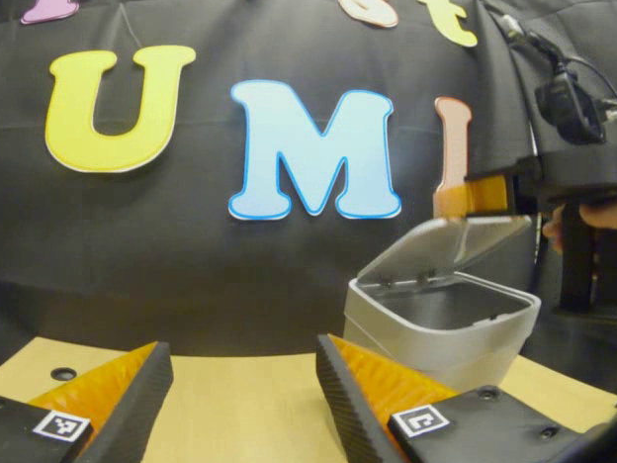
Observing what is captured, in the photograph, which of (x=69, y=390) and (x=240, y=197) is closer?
(x=69, y=390)

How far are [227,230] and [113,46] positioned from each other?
1.899 ft

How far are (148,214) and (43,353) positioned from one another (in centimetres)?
48.4

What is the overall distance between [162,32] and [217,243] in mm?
600

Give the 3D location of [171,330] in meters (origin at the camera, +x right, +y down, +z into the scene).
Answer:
(-0.302, 0.269, 0.650)

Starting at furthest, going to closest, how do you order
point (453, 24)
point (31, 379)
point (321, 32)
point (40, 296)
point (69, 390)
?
point (453, 24) → point (321, 32) → point (40, 296) → point (31, 379) → point (69, 390)

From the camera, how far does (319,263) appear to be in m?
0.728

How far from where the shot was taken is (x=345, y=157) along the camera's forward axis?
2.344ft

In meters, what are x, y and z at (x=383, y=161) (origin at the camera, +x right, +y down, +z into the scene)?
(0.189, -0.188, 0.749)

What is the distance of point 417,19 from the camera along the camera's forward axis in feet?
2.680

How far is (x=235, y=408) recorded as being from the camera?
50.3 cm

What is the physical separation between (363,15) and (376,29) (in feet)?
0.203

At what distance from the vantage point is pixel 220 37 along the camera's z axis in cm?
60.8

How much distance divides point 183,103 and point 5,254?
1.916 feet

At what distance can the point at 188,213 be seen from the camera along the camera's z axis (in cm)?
62.2

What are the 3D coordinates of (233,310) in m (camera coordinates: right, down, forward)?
(-0.162, 0.205, 0.686)

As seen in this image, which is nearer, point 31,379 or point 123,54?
point 31,379

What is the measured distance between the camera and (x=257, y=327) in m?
0.712

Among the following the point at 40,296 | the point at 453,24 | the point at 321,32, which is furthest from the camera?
the point at 453,24

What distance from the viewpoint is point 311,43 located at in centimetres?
69.1

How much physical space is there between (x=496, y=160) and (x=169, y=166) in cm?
101.9

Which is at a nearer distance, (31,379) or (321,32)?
(31,379)

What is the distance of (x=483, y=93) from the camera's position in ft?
3.009
